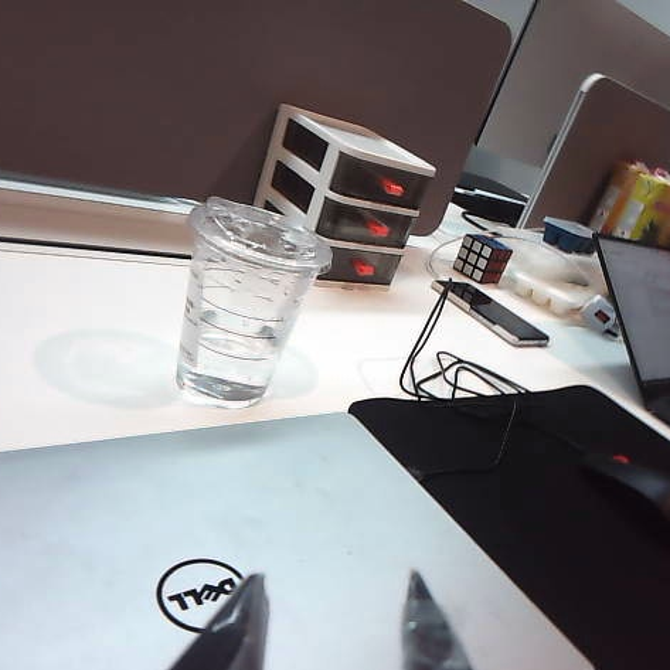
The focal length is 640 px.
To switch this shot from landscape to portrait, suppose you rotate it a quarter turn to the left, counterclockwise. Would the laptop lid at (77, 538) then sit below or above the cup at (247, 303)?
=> below
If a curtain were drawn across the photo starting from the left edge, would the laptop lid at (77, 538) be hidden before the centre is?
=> yes
